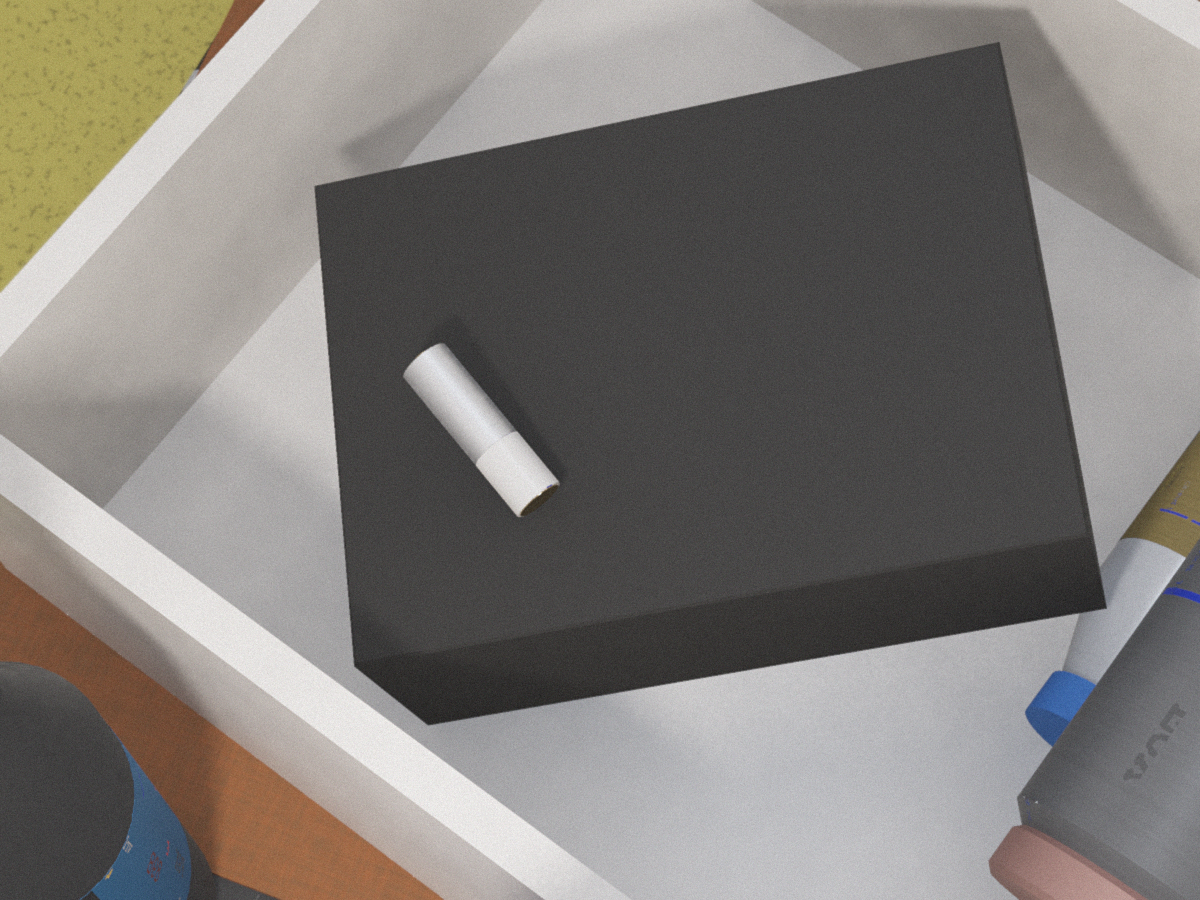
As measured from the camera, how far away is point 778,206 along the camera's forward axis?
2.482 feet

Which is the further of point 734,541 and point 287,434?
point 287,434

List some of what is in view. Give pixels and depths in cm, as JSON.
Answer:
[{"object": "battery", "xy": [481, 430], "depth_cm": 73.5}]

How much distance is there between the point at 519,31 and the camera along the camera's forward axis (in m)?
0.893

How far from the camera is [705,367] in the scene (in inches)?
29.38

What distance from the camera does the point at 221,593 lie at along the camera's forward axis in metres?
0.825

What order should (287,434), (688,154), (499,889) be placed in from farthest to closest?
(287,434), (688,154), (499,889)

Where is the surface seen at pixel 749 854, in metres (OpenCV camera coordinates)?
(0.042, 0.115, 0.788)

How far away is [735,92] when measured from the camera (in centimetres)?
88.1

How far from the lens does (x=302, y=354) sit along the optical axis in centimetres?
85.4

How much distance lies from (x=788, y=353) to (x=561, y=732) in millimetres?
138

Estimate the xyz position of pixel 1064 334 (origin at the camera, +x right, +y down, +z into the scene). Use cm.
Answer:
(14.1, -3.5, 84.3)

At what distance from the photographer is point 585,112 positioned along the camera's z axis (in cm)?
88.1

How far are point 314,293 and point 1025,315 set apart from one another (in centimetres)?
24.0

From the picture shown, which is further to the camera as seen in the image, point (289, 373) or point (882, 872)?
point (289, 373)

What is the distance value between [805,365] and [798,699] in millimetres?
114

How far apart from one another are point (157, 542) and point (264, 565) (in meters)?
0.034

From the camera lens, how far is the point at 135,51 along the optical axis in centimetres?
186.2
